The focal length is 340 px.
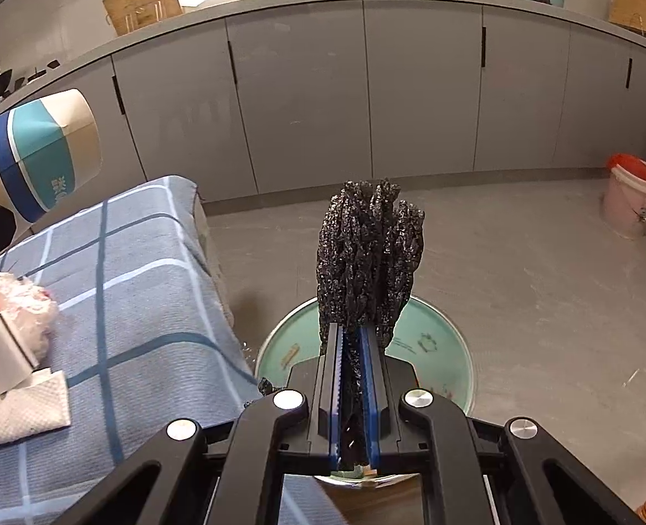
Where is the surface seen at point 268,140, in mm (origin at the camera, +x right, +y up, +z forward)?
(-190, 412, 1109)

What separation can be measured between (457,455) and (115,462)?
0.687 ft

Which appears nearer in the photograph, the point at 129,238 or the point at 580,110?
the point at 129,238

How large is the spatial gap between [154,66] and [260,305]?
2.799 feet

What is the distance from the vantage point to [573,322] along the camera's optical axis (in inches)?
28.82

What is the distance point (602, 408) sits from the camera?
0.533 metres

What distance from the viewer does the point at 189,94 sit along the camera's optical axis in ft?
3.201

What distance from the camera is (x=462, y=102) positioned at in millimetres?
1030

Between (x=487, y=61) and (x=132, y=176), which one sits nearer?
(x=487, y=61)

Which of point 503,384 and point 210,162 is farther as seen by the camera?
point 210,162

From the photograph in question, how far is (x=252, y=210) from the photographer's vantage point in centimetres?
130.4

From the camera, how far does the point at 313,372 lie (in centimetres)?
9.4

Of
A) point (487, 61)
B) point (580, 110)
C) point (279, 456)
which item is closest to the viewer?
point (279, 456)

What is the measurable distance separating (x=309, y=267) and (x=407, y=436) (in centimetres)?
96.8

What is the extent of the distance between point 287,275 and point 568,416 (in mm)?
845

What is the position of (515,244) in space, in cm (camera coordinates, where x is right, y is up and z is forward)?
(62.6, 5.5, 99.2)

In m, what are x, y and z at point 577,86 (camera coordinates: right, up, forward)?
(1.005, 0.699, 0.949)

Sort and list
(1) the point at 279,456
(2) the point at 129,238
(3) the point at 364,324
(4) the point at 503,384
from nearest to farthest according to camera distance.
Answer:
(1) the point at 279,456, (3) the point at 364,324, (2) the point at 129,238, (4) the point at 503,384

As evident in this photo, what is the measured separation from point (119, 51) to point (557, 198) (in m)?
1.755

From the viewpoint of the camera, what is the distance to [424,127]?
1.097 m

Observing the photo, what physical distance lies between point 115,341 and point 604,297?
1135 millimetres

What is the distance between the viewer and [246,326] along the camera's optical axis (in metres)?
0.890

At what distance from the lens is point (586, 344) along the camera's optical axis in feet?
2.201
